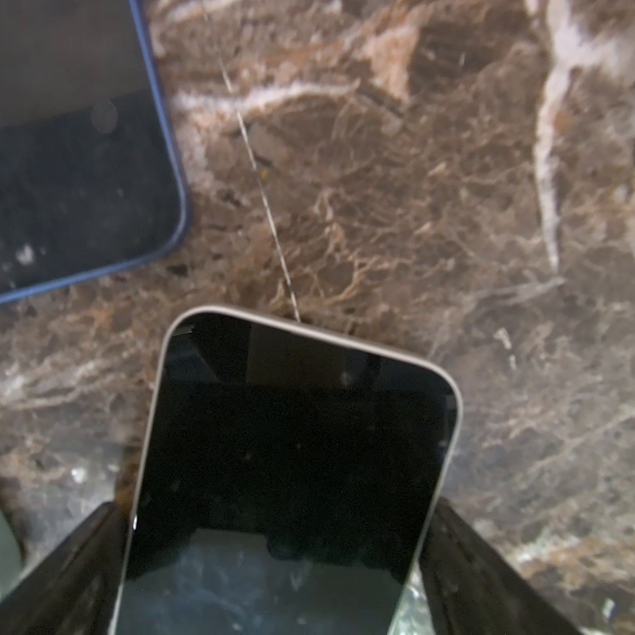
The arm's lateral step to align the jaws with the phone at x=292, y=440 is 0.6 centimetres right.
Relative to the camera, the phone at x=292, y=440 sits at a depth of 8.6 centimetres.
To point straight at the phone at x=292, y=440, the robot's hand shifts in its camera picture up.
